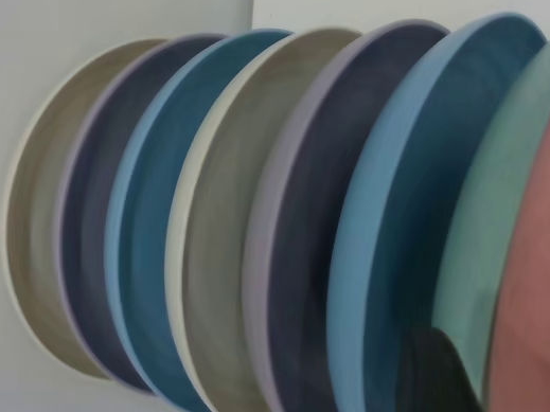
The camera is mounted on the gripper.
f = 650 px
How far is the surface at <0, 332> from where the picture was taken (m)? 0.312
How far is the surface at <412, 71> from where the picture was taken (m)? 0.230
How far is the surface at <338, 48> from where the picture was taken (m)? 0.291
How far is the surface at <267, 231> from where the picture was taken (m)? 0.215
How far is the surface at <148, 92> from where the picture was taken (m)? 0.291
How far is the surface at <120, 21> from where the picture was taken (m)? 0.345
